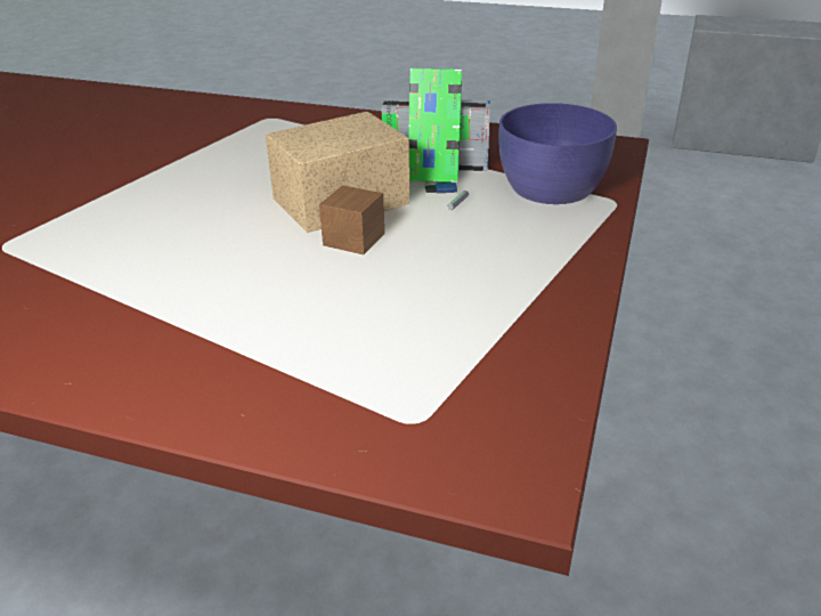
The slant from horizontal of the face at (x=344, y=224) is 90°.
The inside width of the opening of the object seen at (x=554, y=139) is 0.125 meters.
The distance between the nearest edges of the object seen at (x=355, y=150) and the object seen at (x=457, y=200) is 0.044 meters.
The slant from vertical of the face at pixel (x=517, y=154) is 3°.
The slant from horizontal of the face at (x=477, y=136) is 90°.
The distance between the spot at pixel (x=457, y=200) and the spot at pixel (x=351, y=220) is 0.155 meters.
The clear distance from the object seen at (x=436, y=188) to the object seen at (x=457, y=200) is 0.009 meters.
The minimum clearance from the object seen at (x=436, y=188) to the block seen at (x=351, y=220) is 0.105 meters.
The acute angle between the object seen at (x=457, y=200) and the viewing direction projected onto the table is 31°.
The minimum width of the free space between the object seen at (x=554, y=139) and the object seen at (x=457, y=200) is 0.048 meters.
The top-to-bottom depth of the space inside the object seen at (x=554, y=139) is 0.074 meters.
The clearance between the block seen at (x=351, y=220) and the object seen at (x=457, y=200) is 0.088 meters.
